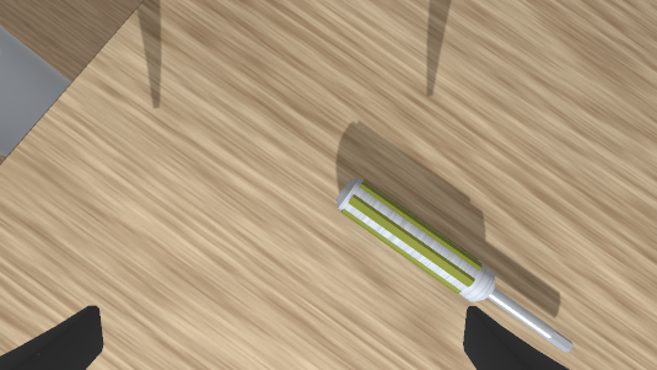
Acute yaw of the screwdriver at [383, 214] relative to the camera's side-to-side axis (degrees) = 35
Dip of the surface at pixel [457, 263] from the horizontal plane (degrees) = 7
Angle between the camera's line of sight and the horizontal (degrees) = 78
